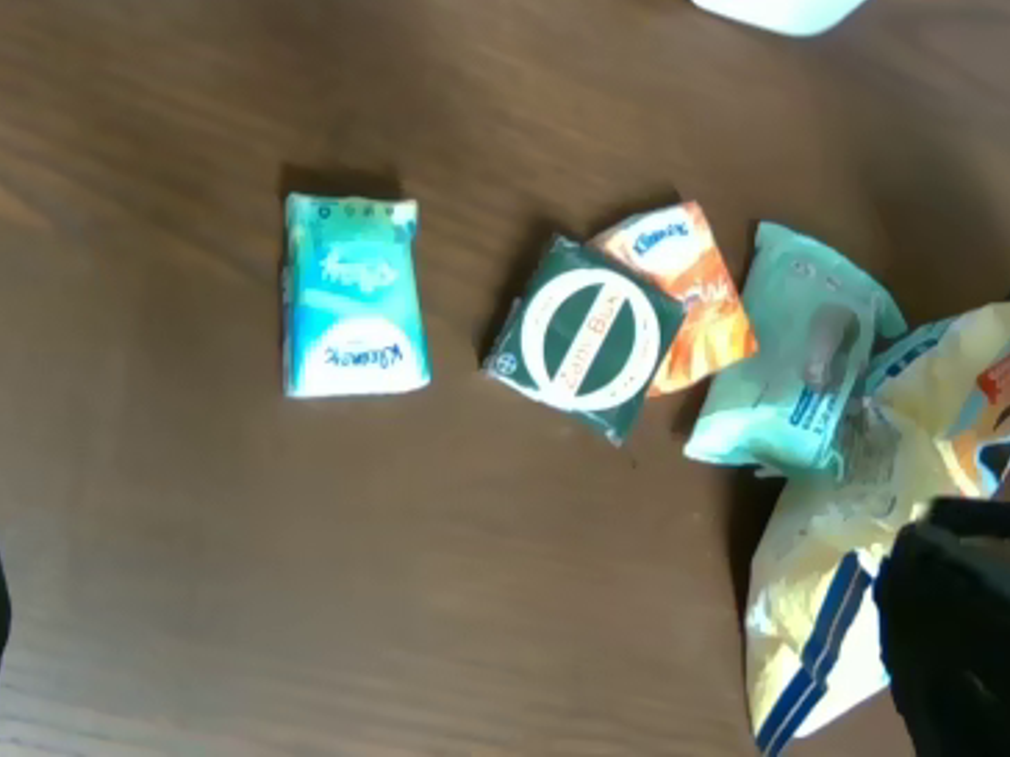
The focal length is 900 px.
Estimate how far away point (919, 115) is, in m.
0.51
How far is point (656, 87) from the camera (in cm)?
44.5
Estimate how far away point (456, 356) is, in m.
0.38
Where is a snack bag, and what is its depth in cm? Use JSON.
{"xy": [897, 483], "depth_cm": 36.6}
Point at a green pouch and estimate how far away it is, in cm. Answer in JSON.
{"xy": [803, 359], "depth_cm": 39.1}
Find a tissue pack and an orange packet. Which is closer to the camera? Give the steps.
Tissue pack: at (353, 295), depth ~ 33.1 cm
Orange packet: at (692, 286), depth ~ 38.8 cm
Compare the depths: 33.1 < 38.8
Closer: tissue pack
